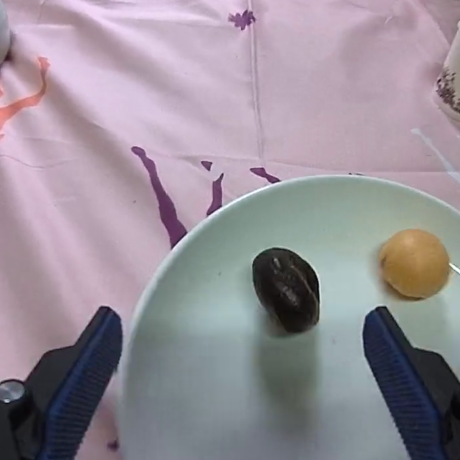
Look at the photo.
Imagine someone sliding the dark fruit seen at (282, 279) over to the yellow-orange round fruit seen at (414, 258). Right or left, in the image?

right

Does the dark fruit seen at (282, 279) measure wider than 20 mm? Yes or no?

Yes.

